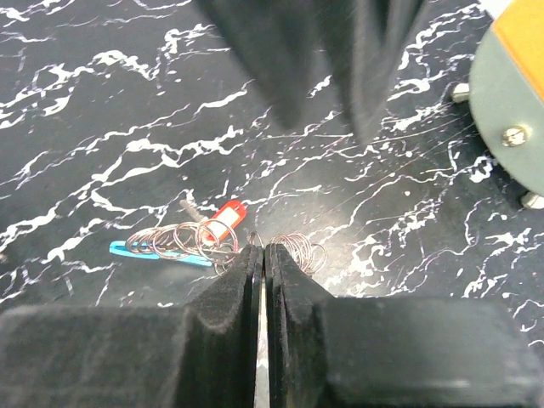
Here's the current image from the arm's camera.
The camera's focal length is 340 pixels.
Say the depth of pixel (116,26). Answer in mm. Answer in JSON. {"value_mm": 362}
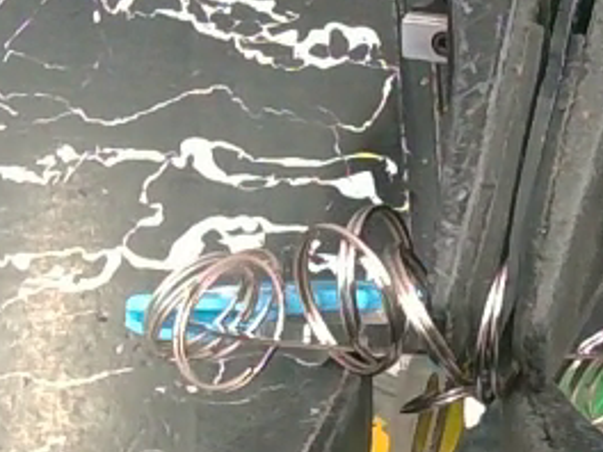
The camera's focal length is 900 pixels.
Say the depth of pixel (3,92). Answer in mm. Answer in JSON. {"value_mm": 434}
